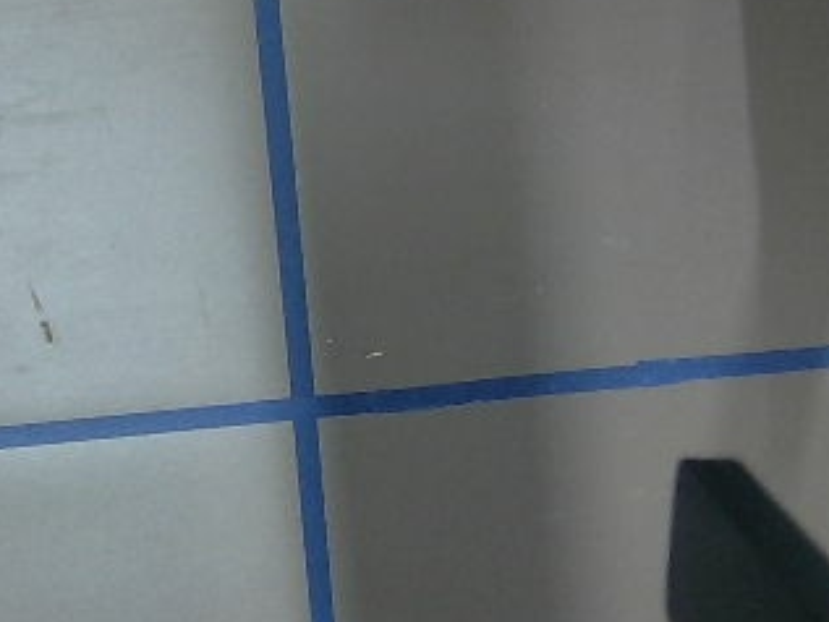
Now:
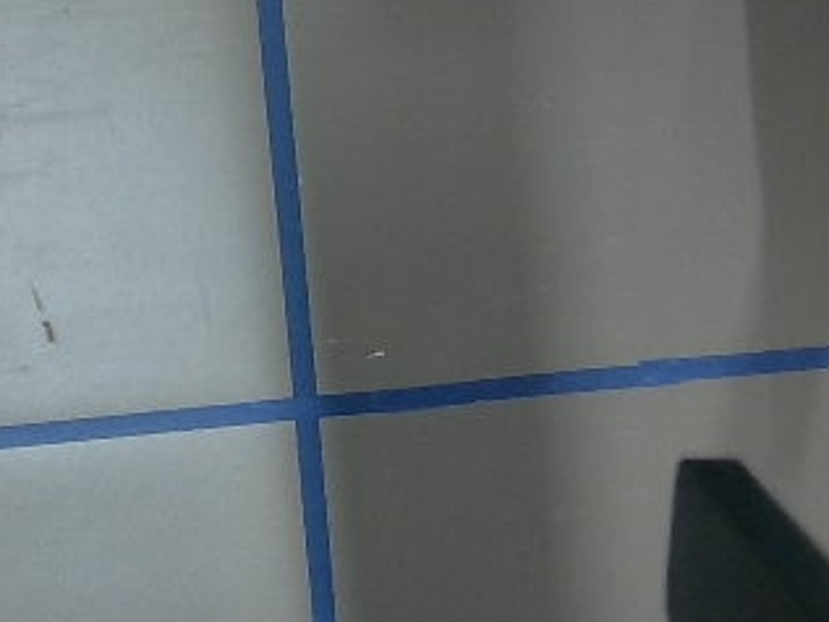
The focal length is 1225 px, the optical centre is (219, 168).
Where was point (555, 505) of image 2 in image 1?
[553, 506]
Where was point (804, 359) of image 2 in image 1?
[801, 359]
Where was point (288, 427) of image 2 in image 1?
[287, 427]
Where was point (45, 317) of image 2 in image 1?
[43, 317]
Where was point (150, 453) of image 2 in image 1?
[148, 453]
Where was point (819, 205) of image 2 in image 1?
[816, 205]
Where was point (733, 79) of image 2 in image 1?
[730, 80]
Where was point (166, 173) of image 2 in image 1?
[164, 174]
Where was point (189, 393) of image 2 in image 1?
[187, 393]
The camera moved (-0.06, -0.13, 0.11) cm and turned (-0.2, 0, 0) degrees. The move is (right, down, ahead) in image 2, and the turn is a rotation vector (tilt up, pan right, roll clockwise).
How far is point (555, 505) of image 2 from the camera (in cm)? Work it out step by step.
Same point in image 1: (553, 506)
Lens distortion: small
Corrected for the turn = (553, 506) rotated by (0.2, 0, 0) degrees = (553, 501)
Shift in y = 501 - 505 = -4 px, too small to triangulate
Depth ~ 51.3 cm
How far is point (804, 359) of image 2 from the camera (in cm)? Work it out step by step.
Same point in image 1: (801, 359)
Lens distortion: small
Corrected for the turn = (801, 359) rotated by (0.2, 0, 0) degrees = (801, 355)
Shift in y = 355 - 359 = -4 px, too small to triangulate
Depth ~ 49.9 cm
